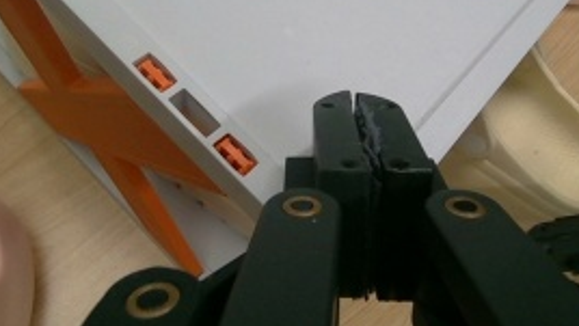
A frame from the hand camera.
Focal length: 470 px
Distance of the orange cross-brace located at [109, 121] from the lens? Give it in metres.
about 0.158 m
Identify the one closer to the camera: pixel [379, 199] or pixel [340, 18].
pixel [379, 199]
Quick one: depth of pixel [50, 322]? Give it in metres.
about 0.237 m
